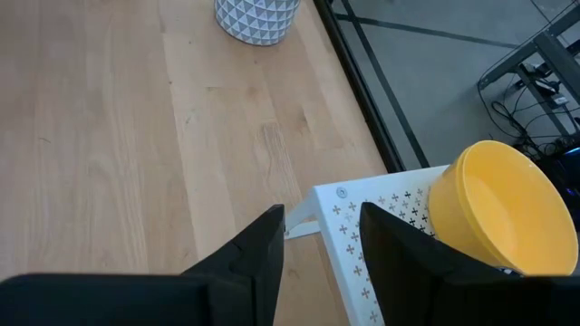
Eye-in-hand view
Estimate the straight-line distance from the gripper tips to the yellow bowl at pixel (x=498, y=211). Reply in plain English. Distance from the claw tips to the yellow bowl is estimated at 264 mm.
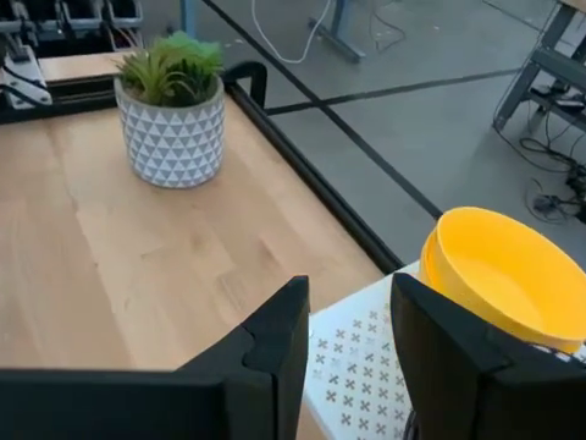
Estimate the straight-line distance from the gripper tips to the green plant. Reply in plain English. Distance from the claw tips to the green plant is estimated at 428 mm.
